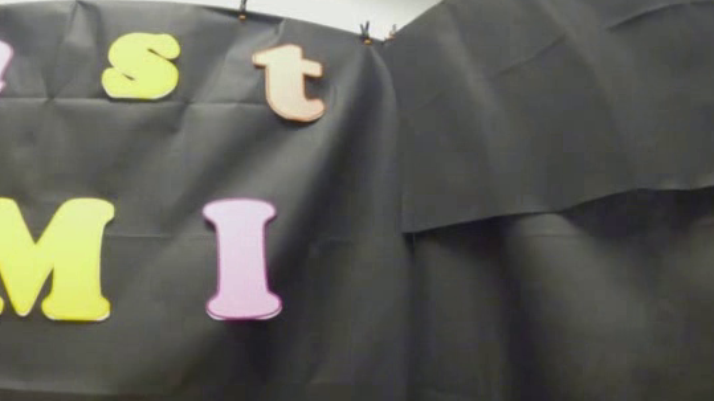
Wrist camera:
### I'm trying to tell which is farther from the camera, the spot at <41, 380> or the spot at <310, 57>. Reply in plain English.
Farther: the spot at <310, 57>

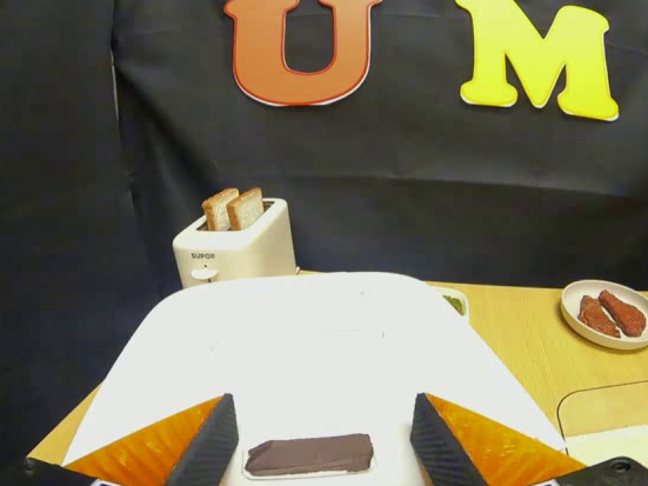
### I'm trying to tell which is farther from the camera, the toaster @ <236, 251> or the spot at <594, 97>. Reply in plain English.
Farther: the spot at <594, 97>

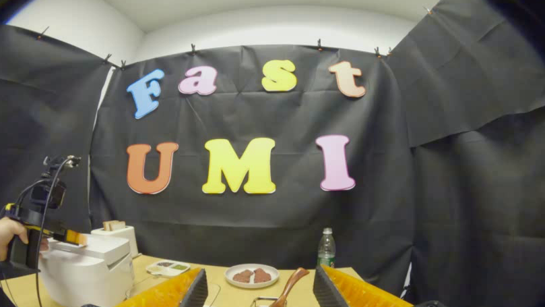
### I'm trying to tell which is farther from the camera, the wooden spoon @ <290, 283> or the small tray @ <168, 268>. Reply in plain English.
Farther: the small tray

